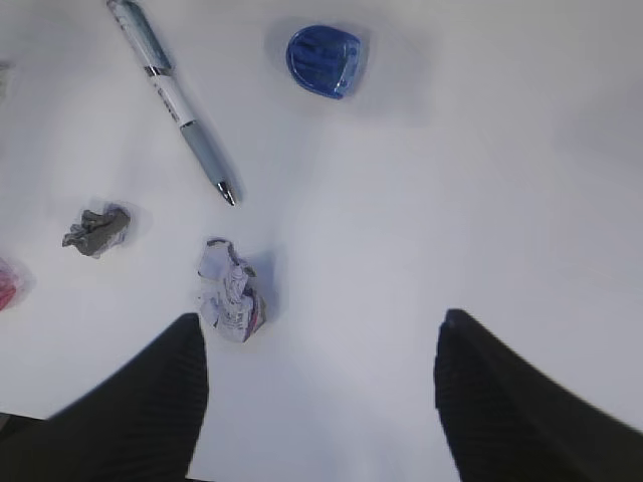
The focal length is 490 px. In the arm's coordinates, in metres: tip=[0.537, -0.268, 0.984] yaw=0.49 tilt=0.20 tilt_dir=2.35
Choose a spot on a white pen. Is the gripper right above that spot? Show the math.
White pen: pixel (131, 17)
Where the gripper would land: (330, 191)
Gap right in the image ~ -0.117 m
Gap up in the image ~ 0.102 m
Image right, in the arm's axes = (cos(yaw), sin(yaw)) = (cos(0.49), sin(0.49)) = (0.882, 0.471)
Image up, in the arm's axes = (-sin(yaw), cos(yaw)) = (-0.471, 0.882)
Move = gap right * image right + gap up * image up = -0.117 * (0.882, 0.471) + 0.102 * (-0.471, 0.882) = (-0.151, 0.035) m
New position = tip + move = (0.537, -0.268) + (-0.151, 0.035) = (0.386, -0.233) m
Length of the move = sqrt((-0.151)**2 + 0.035**2) = 0.155 m
Lined up (within 0.02 m)? 0.155 >= 0.02, so no
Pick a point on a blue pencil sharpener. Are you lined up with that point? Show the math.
Blue pencil sharpener: pixel (323, 54)
Where the gripper would land: (330, 191)
Gap right in the image ~ -0.005 m
Gap up in the image ~ 0.080 m
Image right, in the arm's axes = (cos(yaw), sin(yaw)) = (cos(0.49), sin(0.49)) = (0.882, 0.471)
Image up, in the arm's axes = (-sin(yaw), cos(yaw)) = (-0.471, 0.882)
Move = gap right * image right + gap up * image up = -0.005 * (0.882, 0.471) + 0.080 * (-0.471, 0.882) = (-0.042, 0.068) m
New position = tip + move = (0.537, -0.268) + (-0.042, 0.068) = (0.495, -0.200) m
Length of the move = sqrt((-0.042)**2 + 0.068**2) = 0.080 m
Lined up (within 0.02 m)? 0.080 >= 0.02, so no
